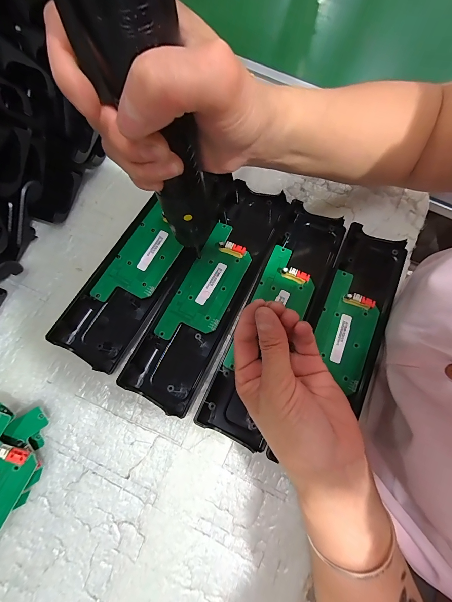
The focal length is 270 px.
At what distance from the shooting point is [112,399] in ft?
0.82

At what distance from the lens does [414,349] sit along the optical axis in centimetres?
18.0

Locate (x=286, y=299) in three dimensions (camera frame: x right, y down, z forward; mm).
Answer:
(61, -1, 269)

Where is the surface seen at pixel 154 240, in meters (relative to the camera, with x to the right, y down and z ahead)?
(-0.076, -0.065, 0.282)

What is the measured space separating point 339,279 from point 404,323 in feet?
0.29

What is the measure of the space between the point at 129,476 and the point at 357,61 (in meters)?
1.08

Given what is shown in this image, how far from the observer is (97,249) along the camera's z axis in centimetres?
28.9

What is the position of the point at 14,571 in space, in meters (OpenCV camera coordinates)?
(-0.172, 0.221, 0.216)

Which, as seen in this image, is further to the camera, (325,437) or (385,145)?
(385,145)

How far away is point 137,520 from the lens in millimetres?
226

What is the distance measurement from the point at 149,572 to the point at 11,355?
0.748 ft

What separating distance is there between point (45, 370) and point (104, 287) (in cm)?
9.7

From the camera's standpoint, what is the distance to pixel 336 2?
0.65 metres

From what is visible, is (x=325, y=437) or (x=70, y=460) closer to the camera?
(x=325, y=437)

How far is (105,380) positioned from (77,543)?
130 mm

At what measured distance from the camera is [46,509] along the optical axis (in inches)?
8.96

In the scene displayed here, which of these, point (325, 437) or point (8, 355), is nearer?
point (325, 437)

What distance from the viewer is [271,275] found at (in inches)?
10.87

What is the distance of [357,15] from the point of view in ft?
2.16

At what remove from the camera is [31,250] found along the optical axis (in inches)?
11.32

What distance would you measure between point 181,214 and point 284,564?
0.34m
